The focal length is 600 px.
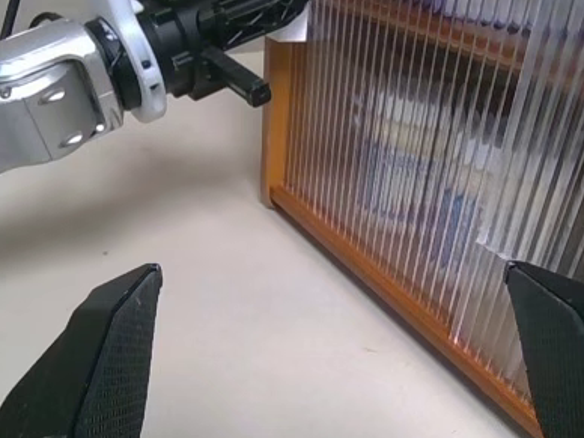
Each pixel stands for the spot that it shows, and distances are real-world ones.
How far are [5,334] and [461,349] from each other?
0.793ft

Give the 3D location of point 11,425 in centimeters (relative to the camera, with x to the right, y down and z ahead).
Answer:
(-3.2, 2.4, 6.7)

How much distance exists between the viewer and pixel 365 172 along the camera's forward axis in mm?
333

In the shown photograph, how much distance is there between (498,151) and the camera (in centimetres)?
24.4

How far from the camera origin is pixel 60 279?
35.7 centimetres

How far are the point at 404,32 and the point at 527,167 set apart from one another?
91 millimetres

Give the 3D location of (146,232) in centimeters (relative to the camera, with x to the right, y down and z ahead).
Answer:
(-9.9, 1.0, 40.5)

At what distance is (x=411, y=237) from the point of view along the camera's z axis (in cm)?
31.0

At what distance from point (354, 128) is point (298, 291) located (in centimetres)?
10.4

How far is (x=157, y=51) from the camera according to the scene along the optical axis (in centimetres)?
28.4

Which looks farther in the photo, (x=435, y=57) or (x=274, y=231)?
(x=274, y=231)

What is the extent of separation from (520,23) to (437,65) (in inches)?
1.85

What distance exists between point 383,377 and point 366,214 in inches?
3.65

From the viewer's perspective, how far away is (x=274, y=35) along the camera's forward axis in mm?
346

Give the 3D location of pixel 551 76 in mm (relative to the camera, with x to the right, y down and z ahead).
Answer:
(94, -52, 217)

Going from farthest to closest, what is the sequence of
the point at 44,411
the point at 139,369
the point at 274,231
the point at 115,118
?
the point at 274,231, the point at 115,118, the point at 139,369, the point at 44,411

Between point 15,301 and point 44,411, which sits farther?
point 15,301

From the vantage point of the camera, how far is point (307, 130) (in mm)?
370

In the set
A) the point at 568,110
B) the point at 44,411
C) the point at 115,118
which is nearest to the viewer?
the point at 44,411

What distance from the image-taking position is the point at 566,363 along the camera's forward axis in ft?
0.274

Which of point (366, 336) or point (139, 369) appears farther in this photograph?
point (366, 336)

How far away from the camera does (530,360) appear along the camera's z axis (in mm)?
98

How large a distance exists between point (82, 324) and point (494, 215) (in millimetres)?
209
